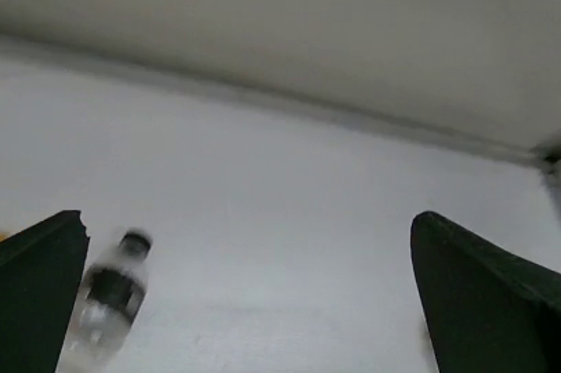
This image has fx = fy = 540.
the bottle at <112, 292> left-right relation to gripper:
left
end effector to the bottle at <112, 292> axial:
14.5 centimeters
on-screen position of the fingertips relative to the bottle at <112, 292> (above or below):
above
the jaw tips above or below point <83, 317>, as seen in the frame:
above
